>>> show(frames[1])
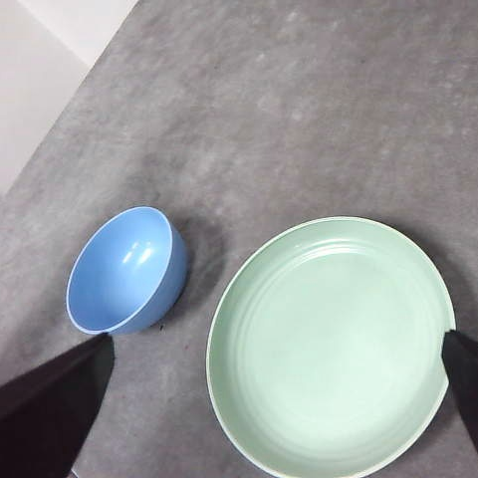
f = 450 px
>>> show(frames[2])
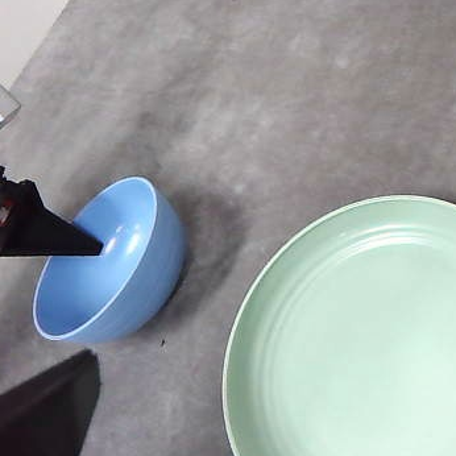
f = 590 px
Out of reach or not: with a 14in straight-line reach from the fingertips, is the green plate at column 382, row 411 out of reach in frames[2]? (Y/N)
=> N
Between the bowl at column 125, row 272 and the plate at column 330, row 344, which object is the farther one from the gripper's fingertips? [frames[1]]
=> bowl
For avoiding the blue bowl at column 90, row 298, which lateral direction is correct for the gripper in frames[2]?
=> right
